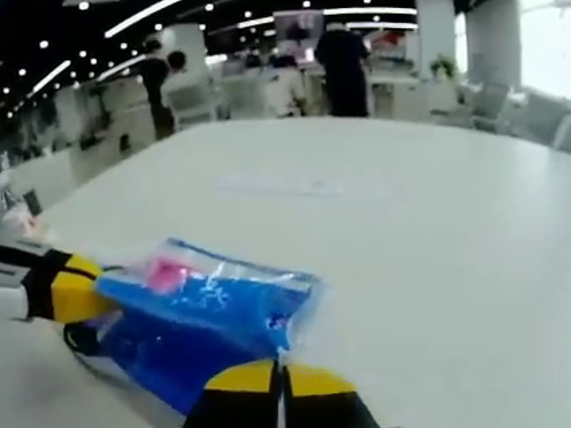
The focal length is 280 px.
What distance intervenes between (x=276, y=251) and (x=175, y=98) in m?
2.808

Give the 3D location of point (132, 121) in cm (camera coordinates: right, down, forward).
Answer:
(-272.6, -173.0, 442.6)

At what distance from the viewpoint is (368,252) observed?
0.311 metres

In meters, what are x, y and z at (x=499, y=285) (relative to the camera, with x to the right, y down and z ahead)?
(0.229, 0.070, 0.234)

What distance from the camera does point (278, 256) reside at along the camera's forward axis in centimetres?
32.2

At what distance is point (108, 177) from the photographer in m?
0.725

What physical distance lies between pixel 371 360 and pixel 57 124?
594.2cm

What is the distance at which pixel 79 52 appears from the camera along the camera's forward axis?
3843mm

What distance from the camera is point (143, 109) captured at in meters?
4.280

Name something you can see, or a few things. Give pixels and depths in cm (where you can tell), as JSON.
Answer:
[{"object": "packet", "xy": [206, 310], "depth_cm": 13.6}, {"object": "tabletop", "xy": [448, 269], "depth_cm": 26.9}, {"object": "cable", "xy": [82, 337]}]

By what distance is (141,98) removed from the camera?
468.2 centimetres

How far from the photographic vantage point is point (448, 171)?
1.631ft

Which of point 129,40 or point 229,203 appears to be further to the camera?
point 129,40

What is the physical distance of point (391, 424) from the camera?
0.469 ft

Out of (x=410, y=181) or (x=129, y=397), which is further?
(x=410, y=181)

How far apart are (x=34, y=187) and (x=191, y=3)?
4.707 metres

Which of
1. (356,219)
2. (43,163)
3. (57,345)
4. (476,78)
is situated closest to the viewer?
(57,345)

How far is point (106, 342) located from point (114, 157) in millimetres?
5074
